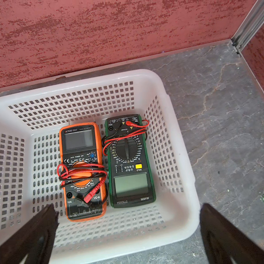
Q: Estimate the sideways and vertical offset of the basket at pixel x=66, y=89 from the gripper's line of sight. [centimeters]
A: left by 11.5; up by 2.6
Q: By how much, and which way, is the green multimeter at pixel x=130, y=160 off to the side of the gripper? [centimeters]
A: right by 0.7
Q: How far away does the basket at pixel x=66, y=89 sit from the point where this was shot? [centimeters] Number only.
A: 28.0
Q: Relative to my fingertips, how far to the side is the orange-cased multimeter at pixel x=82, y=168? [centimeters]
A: left by 8.4
